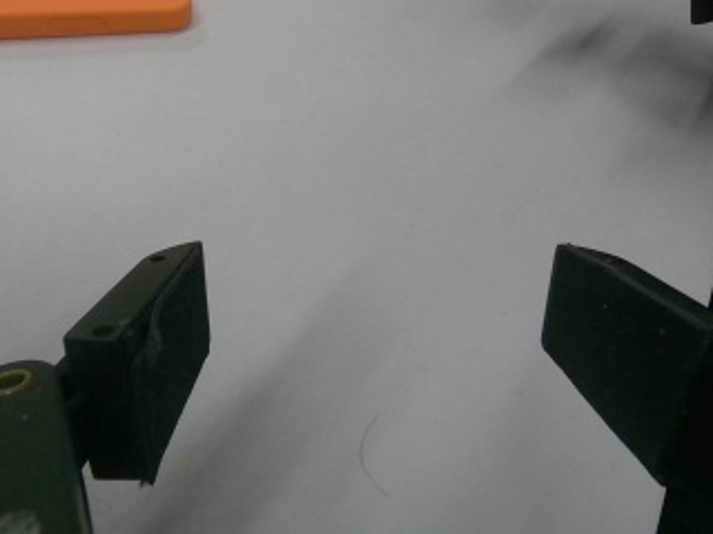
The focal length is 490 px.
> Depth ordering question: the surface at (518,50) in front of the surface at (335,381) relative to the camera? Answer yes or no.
No.
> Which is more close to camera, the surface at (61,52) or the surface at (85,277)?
The surface at (85,277).
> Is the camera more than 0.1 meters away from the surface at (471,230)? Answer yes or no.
Yes.
